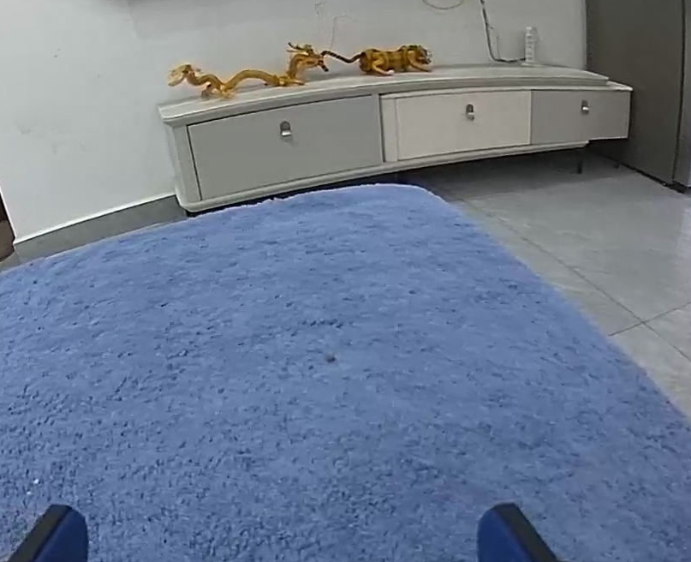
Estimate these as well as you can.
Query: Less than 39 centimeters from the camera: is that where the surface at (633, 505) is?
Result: yes
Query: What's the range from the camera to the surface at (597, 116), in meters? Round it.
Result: about 1.90 meters
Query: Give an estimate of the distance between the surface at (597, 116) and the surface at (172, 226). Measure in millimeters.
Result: about 1982 millimeters
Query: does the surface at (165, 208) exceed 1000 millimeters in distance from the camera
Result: yes
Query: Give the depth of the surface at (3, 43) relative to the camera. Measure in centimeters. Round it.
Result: about 129 centimeters
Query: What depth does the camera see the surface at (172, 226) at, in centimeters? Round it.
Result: about 43 centimeters
